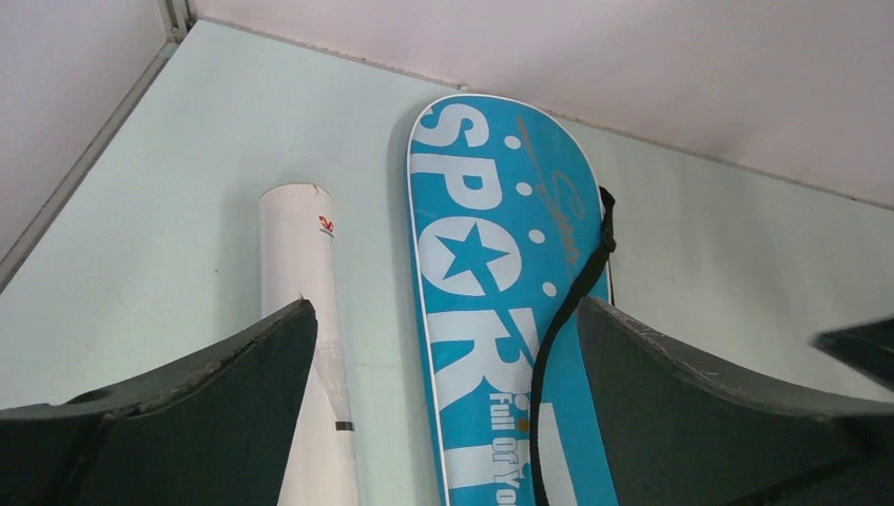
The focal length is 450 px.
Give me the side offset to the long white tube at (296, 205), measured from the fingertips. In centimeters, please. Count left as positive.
12.8
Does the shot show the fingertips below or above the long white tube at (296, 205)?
Below.
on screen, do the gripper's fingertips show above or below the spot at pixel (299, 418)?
Above.
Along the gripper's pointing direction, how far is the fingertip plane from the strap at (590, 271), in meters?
0.206
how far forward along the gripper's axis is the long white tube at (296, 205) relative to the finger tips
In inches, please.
7.8
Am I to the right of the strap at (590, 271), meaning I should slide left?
No.
